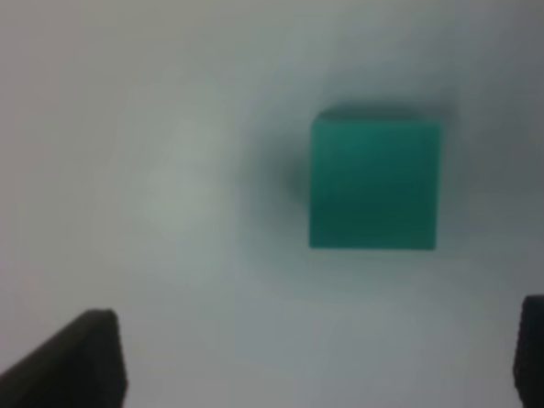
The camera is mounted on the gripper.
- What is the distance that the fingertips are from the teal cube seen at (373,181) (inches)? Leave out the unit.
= 2.5
